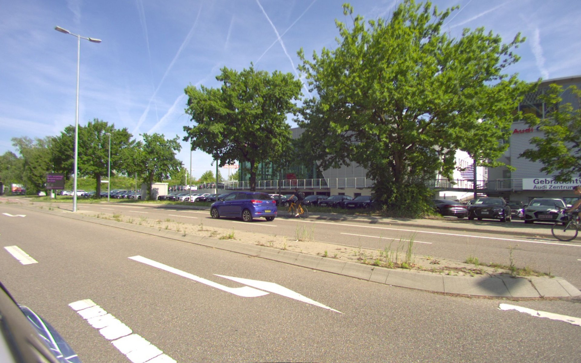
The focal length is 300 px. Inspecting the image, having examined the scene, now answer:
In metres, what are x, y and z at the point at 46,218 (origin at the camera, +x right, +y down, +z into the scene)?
(-12.79, 1.96, 16.10)

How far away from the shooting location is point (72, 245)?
7951mm

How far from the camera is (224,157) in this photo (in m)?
27.5

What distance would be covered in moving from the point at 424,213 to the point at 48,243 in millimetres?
18096

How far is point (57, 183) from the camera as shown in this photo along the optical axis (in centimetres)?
5170

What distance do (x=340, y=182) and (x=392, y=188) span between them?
2369 cm

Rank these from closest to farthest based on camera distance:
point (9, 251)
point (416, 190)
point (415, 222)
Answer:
point (9, 251) → point (415, 222) → point (416, 190)

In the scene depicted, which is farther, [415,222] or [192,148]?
[192,148]

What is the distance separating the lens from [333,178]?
140ft

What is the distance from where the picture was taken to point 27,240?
8821 millimetres

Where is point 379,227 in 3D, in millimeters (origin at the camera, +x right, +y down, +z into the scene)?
(4183, 2046, 13501)

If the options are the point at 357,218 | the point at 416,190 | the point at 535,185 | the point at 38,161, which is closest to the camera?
the point at 357,218

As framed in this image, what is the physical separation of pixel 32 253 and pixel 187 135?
18.3m

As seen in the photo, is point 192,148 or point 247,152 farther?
point 247,152

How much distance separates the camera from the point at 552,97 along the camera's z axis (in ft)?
43.2

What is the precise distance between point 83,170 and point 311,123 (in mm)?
43391

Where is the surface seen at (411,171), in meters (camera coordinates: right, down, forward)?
(8.48, -0.59, 20.40)

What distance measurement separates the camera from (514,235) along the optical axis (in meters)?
11.5

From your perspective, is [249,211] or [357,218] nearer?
[249,211]

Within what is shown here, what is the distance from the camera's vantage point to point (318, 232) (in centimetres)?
1072

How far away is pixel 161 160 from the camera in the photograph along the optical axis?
126 feet

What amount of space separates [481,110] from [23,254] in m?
18.4

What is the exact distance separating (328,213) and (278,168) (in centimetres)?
592
